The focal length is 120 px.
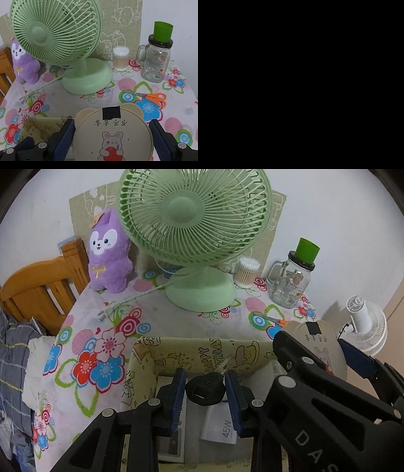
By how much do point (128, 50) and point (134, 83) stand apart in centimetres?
11.0

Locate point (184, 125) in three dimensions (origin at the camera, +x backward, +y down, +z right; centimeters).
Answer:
(-24.2, 11.6, 21.9)

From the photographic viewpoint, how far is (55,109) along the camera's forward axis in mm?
331

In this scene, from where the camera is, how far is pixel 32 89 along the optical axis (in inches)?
16.07

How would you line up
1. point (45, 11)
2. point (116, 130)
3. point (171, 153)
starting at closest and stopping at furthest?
point (171, 153)
point (116, 130)
point (45, 11)

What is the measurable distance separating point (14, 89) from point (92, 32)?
1.379 feet

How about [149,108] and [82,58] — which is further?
[149,108]

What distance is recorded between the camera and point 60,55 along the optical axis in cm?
23.7

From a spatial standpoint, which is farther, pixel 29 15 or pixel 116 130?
pixel 29 15

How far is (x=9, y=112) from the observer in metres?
0.338

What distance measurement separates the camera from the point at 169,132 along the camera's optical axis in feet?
0.786

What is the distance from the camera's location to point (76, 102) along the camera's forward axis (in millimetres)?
345

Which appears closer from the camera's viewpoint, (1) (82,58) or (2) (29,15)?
(2) (29,15)

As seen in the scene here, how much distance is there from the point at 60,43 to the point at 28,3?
0.103 m

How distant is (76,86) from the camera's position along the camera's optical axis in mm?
371

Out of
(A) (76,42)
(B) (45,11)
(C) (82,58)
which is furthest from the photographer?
(C) (82,58)

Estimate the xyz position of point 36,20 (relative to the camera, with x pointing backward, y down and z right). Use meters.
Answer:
(-0.177, -0.107, -0.114)

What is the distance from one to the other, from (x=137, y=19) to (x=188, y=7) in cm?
21.5

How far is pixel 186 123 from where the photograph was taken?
0.808ft

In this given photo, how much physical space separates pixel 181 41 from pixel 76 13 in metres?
0.451

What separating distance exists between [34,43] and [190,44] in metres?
0.568

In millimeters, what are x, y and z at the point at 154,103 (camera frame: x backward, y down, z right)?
(-308, 63, 153)

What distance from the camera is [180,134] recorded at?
228 millimetres
